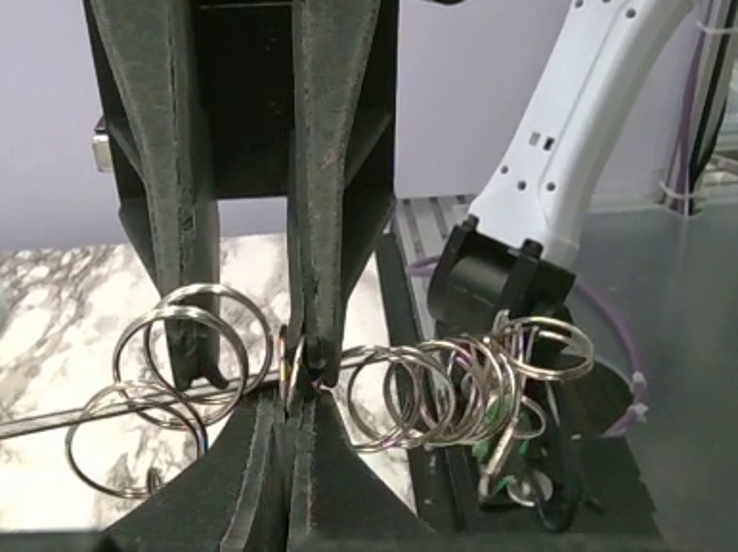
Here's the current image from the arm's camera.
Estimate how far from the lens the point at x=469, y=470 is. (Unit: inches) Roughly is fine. 21 inches
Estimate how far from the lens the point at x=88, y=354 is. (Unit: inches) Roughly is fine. 25 inches
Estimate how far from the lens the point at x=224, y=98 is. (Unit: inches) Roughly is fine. 7 inches
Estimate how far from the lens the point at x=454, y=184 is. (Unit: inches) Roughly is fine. 32 inches
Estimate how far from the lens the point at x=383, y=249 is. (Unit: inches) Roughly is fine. 30 inches
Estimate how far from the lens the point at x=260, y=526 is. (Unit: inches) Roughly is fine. 3 inches
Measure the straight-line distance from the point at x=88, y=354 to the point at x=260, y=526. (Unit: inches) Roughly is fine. 24 inches
